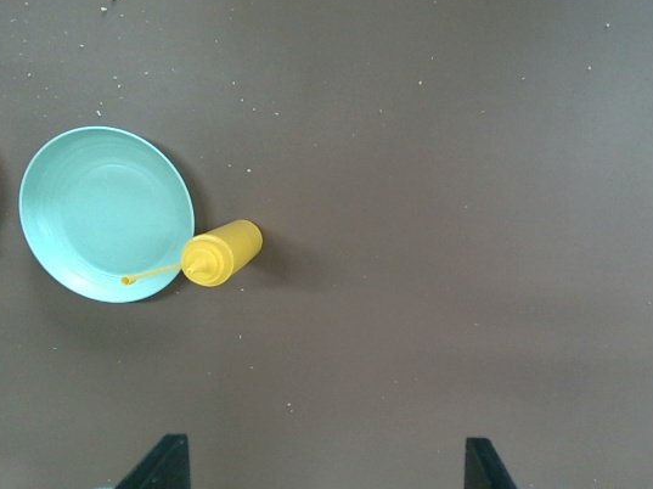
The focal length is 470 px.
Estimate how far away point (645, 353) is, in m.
0.59
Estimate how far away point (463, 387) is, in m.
0.60
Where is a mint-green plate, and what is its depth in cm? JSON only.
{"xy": [107, 214], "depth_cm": 54.9}
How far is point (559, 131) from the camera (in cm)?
52.8
